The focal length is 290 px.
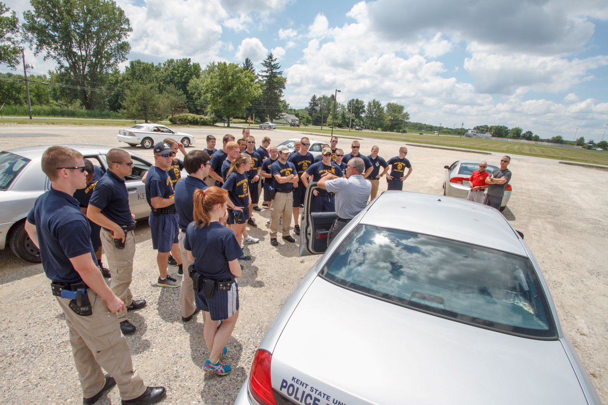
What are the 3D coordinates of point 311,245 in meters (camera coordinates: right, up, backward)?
(0.11, -0.59, -3.91)

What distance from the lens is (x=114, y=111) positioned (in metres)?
61.5

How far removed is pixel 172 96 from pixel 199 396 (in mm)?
47243

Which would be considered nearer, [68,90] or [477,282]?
[477,282]

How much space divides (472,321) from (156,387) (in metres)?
2.49

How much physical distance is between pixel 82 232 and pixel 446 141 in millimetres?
62084

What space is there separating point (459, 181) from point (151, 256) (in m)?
8.23

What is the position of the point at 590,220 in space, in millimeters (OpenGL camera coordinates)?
(8669, -561, -8672)

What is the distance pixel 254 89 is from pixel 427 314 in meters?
53.0

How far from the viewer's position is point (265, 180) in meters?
6.14

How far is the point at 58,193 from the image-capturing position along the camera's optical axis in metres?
1.85

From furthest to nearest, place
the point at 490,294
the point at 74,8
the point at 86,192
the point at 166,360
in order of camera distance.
1. the point at 74,8
2. the point at 86,192
3. the point at 166,360
4. the point at 490,294

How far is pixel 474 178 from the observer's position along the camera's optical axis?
7254mm

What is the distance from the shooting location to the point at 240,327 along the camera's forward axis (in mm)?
3260

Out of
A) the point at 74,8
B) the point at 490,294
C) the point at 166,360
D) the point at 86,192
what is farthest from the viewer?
the point at 74,8

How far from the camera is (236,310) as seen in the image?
2.56 meters

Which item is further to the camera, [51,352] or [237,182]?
[237,182]

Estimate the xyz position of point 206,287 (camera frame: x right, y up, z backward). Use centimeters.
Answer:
(-79, -70, -233)

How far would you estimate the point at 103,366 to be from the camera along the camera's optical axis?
2076mm

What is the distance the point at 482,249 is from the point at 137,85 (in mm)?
44269

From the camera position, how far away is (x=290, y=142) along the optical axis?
12781 mm

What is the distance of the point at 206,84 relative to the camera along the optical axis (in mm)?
49094

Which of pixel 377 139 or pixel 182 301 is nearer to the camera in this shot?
pixel 182 301
